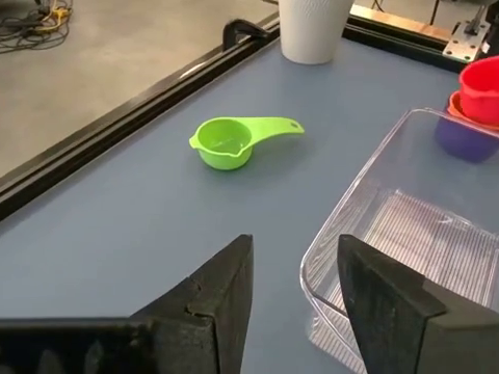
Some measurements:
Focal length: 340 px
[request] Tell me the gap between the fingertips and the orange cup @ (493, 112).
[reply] Around 34.2 cm
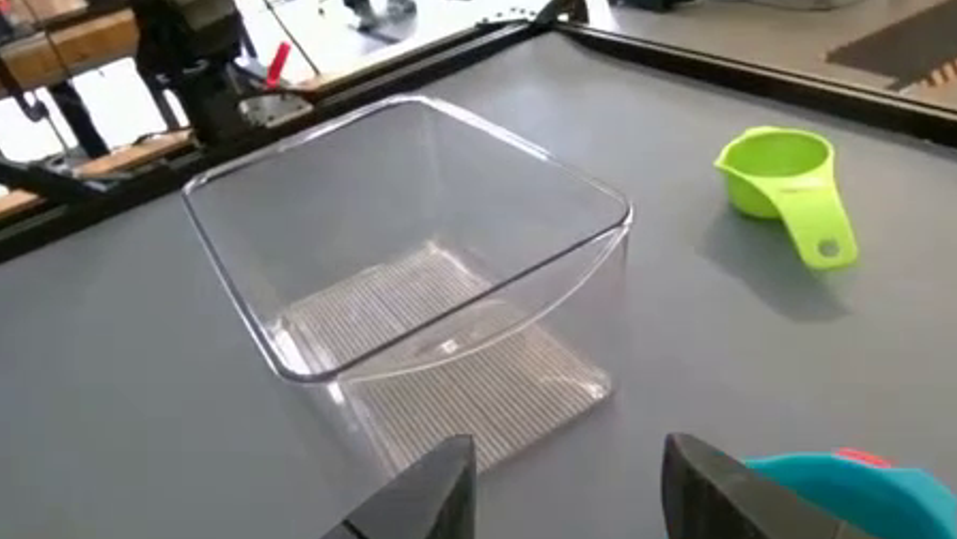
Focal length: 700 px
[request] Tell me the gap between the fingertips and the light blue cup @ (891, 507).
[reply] Around 14.8 cm
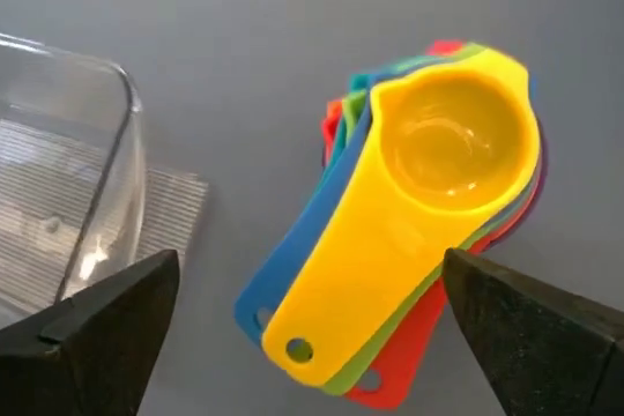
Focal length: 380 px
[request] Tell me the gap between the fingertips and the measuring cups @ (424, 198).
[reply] Around 5.1 cm
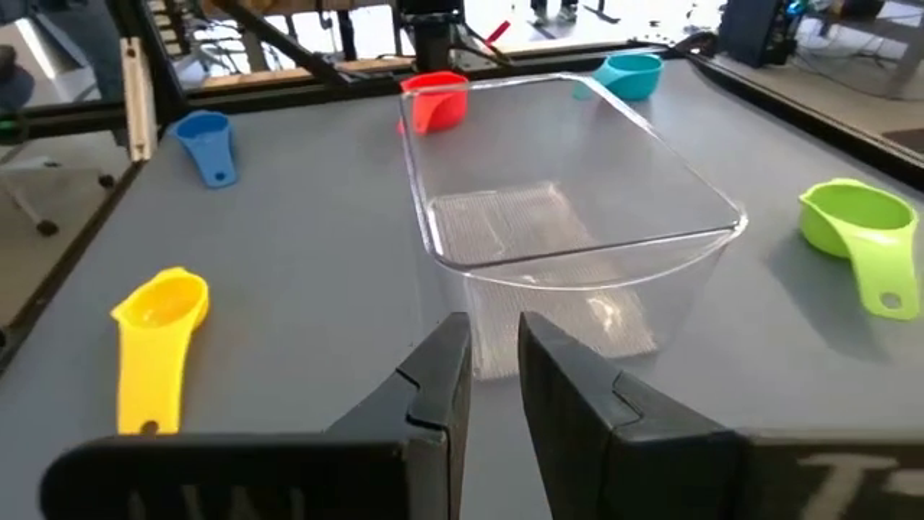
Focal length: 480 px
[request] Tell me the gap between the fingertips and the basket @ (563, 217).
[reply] Around 32.0 cm
